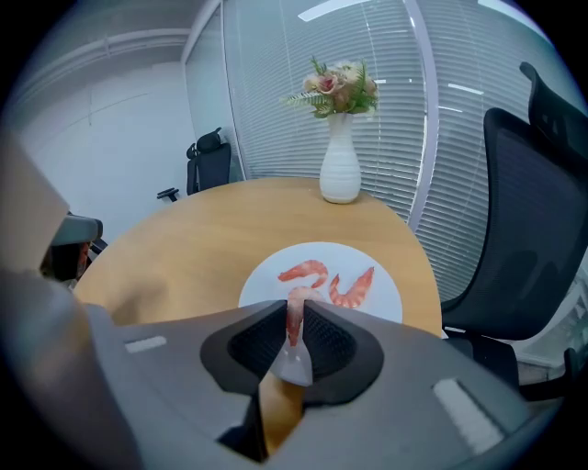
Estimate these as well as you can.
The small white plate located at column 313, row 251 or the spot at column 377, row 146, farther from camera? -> spot at column 377, row 146
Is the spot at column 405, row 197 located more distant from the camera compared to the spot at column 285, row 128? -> No.
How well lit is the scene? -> Bright, even indoor lighting
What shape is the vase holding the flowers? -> It has a rounded body that narrows into a slim neck.
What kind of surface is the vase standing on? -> A light wooden tabletop
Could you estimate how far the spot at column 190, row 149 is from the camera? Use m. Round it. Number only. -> 1.32
